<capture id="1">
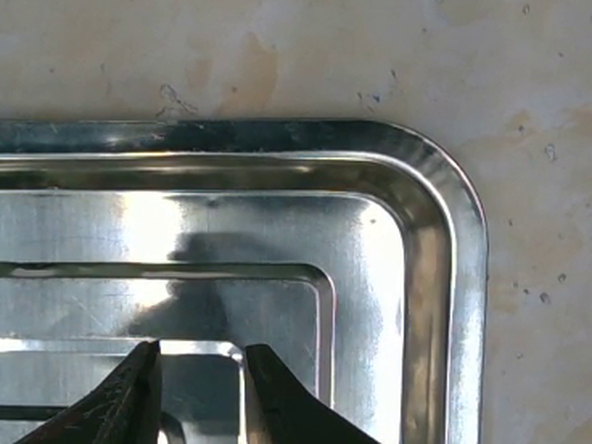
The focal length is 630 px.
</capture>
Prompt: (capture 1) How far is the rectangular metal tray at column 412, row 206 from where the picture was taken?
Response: about 184 millimeters

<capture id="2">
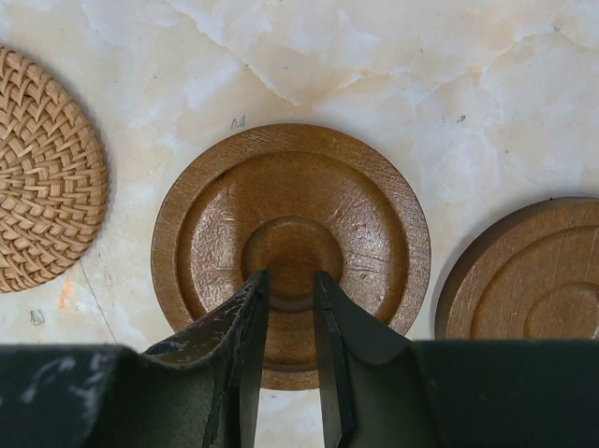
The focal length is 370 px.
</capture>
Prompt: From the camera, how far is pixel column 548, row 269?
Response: about 146 millimeters

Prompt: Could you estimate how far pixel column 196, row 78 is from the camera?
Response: about 137 millimeters

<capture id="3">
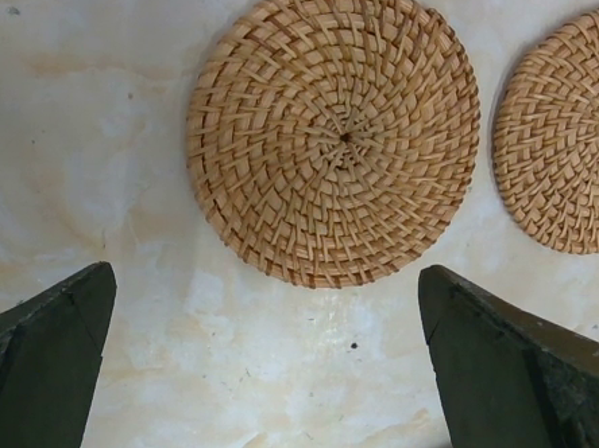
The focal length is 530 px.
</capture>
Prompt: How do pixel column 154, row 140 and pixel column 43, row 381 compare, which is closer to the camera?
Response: pixel column 43, row 381

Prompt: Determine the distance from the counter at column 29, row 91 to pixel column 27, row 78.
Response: about 4 millimeters

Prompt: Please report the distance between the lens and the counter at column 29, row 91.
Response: about 156 millimeters

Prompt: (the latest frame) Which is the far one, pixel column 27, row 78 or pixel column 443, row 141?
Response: pixel column 443, row 141

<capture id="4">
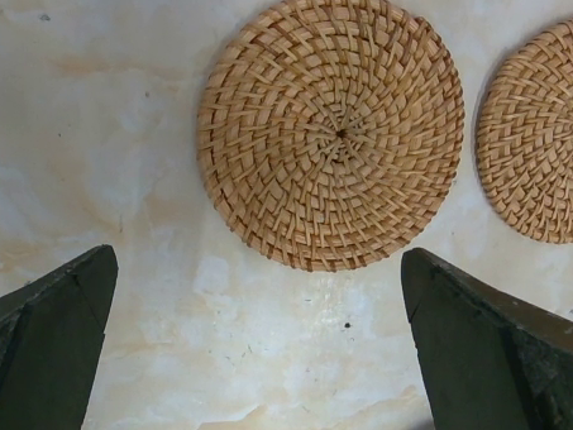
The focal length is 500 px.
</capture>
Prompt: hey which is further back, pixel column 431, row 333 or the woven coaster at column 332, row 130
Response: the woven coaster at column 332, row 130

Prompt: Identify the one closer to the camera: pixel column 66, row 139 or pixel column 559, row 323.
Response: pixel column 559, row 323

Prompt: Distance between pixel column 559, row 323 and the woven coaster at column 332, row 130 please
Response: about 112 millimeters

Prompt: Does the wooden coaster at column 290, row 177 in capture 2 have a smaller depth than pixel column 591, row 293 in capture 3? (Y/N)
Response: Y

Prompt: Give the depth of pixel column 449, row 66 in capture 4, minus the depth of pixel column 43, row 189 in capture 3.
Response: 27 millimeters

